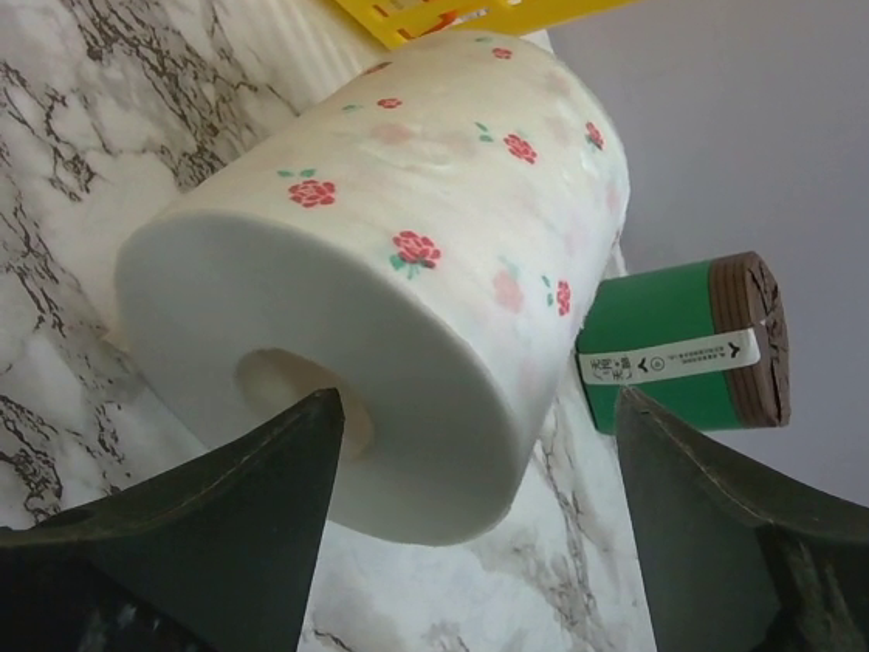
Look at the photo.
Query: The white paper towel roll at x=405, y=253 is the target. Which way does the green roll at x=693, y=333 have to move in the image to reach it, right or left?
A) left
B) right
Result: A) left
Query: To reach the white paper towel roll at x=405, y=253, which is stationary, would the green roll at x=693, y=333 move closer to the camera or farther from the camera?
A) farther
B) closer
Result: B) closer
